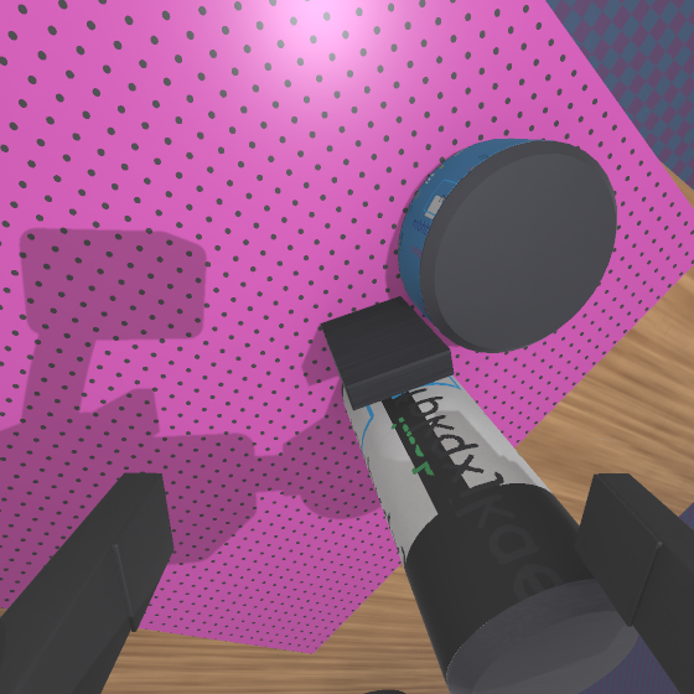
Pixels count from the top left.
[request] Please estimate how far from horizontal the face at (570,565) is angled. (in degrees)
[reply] 90
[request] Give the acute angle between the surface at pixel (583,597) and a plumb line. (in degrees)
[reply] 45
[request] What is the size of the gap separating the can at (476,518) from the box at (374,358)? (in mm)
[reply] 6
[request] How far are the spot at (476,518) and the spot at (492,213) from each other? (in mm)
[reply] 103
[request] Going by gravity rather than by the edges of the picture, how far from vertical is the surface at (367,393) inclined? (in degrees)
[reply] 90
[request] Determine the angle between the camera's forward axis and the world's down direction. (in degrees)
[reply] 31
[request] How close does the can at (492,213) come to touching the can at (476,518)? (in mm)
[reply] 12
